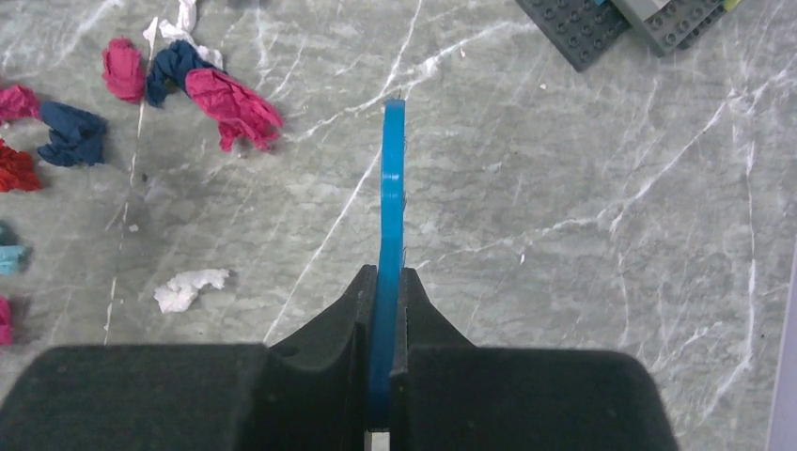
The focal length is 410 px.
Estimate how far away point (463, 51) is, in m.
0.35
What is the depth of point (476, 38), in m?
0.36
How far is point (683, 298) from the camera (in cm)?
37.2
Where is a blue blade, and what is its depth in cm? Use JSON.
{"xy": [385, 279], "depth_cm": 12.1}
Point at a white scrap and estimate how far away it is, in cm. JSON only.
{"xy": [175, 295], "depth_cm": 33.5}
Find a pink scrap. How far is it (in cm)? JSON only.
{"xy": [247, 117], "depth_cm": 31.0}
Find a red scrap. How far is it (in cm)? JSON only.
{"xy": [18, 176], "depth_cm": 30.9}
